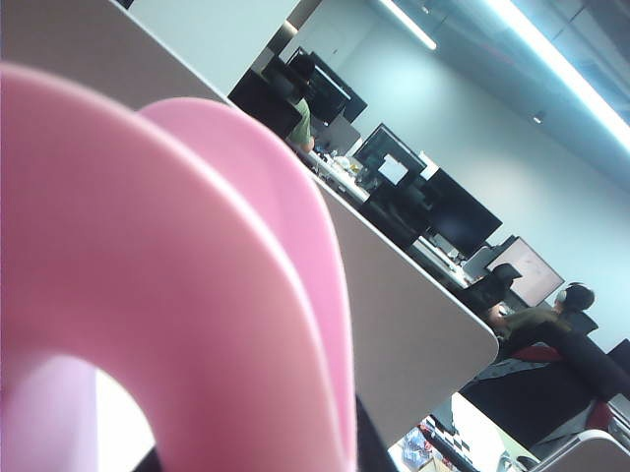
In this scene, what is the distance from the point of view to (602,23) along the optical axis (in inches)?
120.60

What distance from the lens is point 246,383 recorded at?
7.1 centimetres

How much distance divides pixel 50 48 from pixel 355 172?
2927 mm

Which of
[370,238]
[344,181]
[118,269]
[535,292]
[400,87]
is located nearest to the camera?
[118,269]

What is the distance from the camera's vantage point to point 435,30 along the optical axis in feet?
15.38

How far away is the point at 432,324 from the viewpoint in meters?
0.63

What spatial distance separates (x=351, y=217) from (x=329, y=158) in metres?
2.75

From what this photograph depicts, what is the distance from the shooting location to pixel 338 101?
128.96 inches

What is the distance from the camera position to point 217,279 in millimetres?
70

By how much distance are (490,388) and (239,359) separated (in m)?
2.04

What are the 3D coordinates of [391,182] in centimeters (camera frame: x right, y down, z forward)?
(49.0, -36.2, 309.9)

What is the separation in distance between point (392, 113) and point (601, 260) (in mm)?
2474

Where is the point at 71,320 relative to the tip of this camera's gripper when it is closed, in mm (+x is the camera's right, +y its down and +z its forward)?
(-31, -24, -25)

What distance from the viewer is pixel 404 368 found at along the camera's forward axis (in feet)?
2.18

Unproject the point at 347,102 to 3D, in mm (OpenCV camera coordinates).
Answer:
(206, -997, 3384)

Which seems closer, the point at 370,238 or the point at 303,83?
the point at 370,238

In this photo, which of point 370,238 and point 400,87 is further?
point 400,87

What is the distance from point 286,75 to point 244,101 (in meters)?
0.30

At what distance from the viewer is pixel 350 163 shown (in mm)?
3402

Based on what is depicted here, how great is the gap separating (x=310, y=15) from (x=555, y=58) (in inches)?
116.29

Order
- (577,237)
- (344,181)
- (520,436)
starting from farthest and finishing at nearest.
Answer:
(577,237)
(344,181)
(520,436)

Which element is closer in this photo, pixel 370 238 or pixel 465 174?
pixel 370 238

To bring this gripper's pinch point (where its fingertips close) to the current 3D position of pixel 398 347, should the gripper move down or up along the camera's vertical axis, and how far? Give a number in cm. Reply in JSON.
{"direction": "down", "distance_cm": 12.8}

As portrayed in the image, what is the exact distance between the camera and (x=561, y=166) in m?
4.28

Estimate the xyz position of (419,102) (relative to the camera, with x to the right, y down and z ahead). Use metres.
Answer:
(1.053, -1.401, 4.763)

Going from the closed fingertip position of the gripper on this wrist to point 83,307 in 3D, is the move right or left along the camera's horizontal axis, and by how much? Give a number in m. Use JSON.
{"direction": "left", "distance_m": 0.028}

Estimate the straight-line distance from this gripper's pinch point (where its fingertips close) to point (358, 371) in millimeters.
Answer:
609
